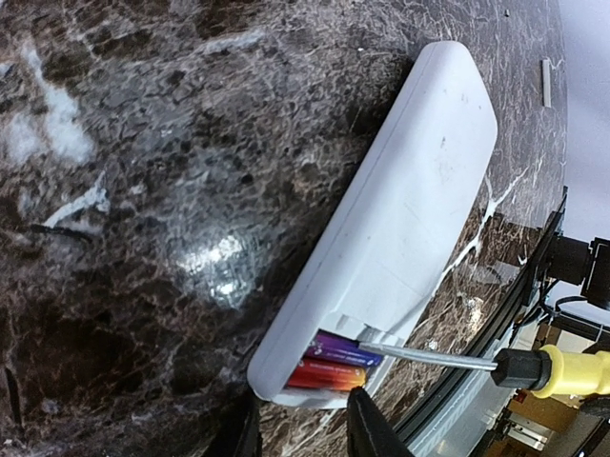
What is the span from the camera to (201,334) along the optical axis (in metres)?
0.078

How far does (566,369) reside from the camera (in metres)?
0.074

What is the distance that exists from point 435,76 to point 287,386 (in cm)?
10.1

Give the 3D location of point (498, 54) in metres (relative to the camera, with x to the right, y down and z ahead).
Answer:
(0.124, -0.107, 0.155)

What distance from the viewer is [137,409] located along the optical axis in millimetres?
70

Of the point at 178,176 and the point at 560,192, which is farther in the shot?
the point at 560,192

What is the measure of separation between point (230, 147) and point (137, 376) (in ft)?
0.198

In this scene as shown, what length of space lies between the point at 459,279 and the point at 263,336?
0.132 m

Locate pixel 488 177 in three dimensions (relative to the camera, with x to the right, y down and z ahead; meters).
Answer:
(0.114, -0.031, 0.170)

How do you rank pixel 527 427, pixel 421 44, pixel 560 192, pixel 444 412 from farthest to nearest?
pixel 527 427, pixel 560 192, pixel 444 412, pixel 421 44

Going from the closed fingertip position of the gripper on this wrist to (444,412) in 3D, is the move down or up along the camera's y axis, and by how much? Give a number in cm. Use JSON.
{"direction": "down", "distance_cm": 10.2}

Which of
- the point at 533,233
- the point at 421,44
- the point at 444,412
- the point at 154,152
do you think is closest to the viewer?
the point at 154,152

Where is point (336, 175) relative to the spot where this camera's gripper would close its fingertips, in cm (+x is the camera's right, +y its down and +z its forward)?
(0.9, -7.0, 0.1)

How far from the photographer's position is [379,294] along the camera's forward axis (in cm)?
9.1

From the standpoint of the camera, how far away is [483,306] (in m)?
0.223

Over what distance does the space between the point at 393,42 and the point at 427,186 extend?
0.052 metres

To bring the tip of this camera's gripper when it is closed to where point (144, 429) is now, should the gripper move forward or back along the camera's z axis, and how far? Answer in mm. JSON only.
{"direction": "back", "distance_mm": 20}

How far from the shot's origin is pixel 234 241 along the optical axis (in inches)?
3.08

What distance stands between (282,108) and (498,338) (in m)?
0.352

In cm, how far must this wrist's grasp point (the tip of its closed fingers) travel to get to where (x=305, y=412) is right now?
2.6

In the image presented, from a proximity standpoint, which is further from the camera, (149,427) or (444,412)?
(444,412)

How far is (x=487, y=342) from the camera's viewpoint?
26.7 centimetres

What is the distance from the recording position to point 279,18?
0.229 feet

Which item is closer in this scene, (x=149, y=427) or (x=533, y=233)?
(x=149, y=427)

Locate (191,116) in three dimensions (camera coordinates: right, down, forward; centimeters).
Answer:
(-2.2, -2.4, 6.4)

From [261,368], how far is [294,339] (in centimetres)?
1.3

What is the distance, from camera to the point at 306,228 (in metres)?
0.091
